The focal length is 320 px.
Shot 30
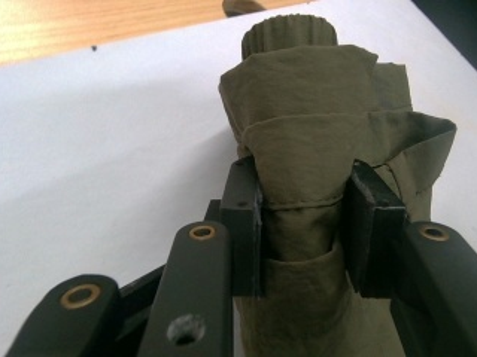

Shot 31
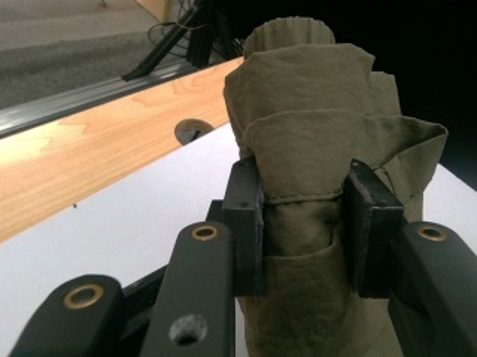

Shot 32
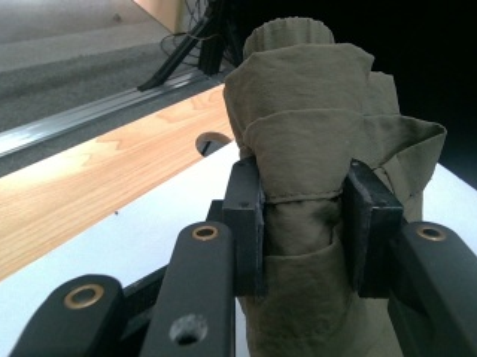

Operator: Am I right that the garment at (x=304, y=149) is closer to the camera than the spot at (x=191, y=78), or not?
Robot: Yes
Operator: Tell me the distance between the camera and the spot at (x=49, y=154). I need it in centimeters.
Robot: 113.0 cm
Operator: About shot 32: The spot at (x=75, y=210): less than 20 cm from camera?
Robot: No
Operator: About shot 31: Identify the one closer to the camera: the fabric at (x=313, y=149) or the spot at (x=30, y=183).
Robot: The fabric at (x=313, y=149)
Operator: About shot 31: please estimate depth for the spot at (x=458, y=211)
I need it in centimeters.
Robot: 38.5 cm
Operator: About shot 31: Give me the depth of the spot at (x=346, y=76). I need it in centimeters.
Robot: 9.1 cm
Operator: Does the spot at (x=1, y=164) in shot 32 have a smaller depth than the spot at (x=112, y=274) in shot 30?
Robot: No
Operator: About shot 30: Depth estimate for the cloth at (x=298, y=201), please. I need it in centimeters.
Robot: 8.8 cm
